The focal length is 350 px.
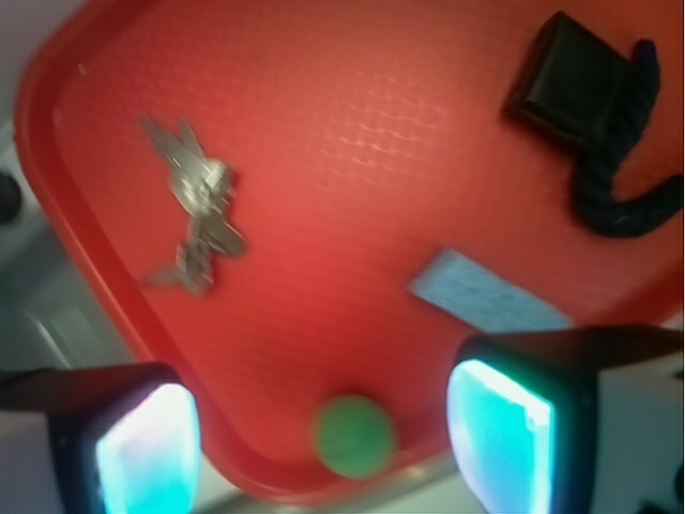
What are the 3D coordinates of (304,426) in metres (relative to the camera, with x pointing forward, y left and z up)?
(0.207, 0.012, -0.098)

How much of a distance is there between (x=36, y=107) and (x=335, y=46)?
0.176 metres

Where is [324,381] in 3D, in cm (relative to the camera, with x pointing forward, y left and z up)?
(20.1, 0.0, -6.8)

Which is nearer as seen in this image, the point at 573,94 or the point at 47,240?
the point at 573,94

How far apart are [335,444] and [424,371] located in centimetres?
6.2

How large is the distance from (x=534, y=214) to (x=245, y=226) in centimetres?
15.0

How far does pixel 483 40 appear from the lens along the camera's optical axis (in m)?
0.164

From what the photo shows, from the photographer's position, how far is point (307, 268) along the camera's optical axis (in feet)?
0.633

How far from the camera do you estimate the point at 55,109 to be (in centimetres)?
19.6

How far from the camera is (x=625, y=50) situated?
15.5 cm

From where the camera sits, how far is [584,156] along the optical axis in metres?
0.162

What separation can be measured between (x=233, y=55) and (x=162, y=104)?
4.8 centimetres

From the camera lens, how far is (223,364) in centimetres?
20.8

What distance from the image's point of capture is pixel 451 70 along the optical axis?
0.552 feet

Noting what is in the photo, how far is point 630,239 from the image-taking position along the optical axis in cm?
16.8

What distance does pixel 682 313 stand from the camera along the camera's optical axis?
168 mm

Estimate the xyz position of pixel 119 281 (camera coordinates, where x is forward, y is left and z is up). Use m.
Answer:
(0.201, 0.120, -0.011)

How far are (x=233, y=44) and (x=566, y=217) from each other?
7.61 inches

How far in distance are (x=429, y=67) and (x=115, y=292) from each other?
0.680ft
